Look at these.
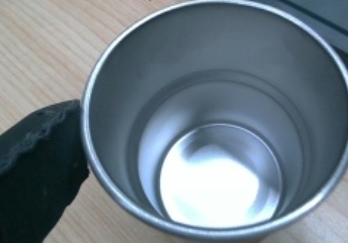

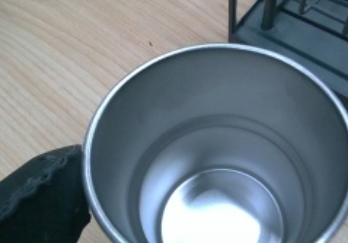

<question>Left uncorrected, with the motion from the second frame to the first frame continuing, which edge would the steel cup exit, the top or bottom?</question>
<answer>top</answer>
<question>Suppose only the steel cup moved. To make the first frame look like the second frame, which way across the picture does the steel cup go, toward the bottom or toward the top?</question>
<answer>toward the bottom</answer>
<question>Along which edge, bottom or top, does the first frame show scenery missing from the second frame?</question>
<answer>bottom</answer>
